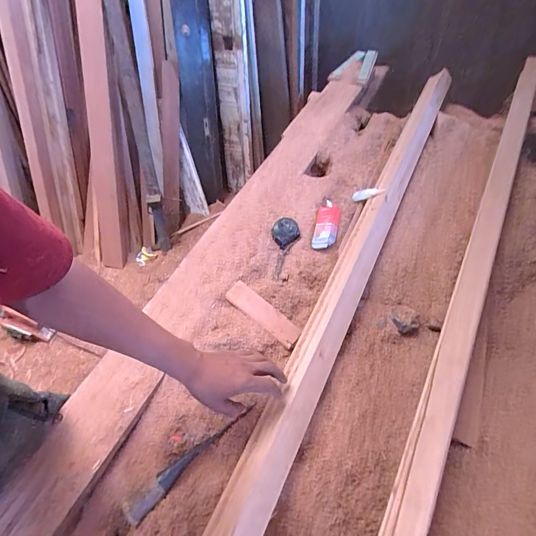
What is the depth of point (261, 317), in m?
0.716
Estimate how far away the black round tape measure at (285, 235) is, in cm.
82.7
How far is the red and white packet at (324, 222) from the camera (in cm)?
84.5
